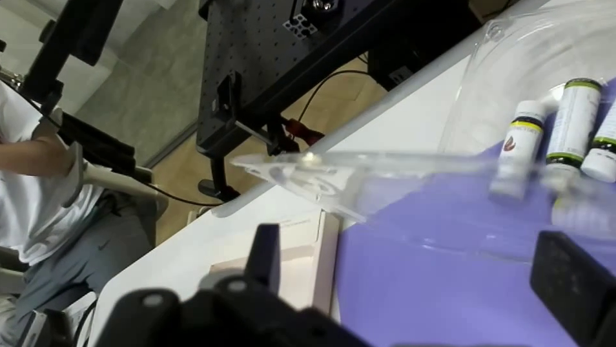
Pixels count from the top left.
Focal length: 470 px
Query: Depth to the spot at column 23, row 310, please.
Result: 146.0 centimetres.
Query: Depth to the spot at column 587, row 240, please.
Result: 27.0 centimetres.
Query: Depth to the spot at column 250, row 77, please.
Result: 62.0 centimetres.
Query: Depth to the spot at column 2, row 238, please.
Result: 144.5 centimetres.
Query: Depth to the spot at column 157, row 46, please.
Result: 409.5 centimetres.
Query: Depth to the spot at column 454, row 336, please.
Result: 33.4 centimetres.
